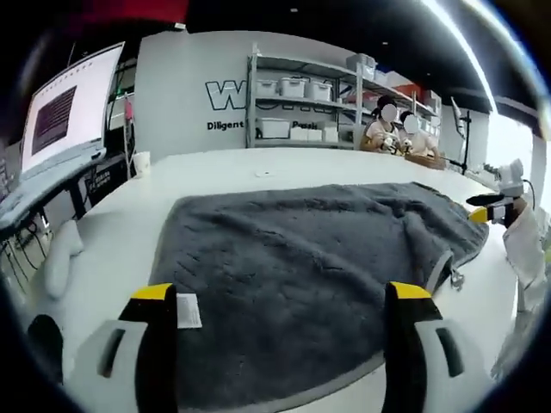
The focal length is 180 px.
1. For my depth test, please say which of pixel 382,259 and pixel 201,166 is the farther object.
pixel 201,166
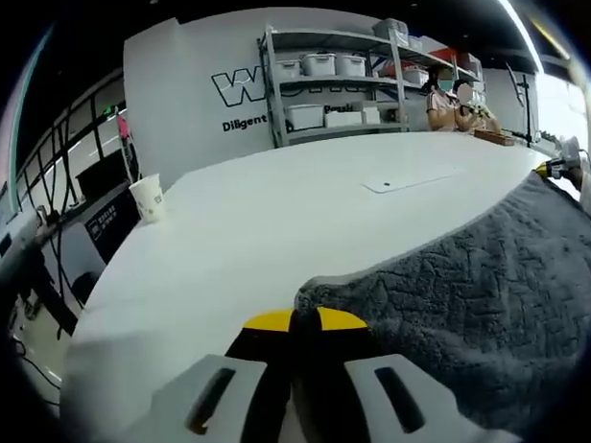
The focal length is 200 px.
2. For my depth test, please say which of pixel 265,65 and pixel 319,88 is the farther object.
pixel 319,88
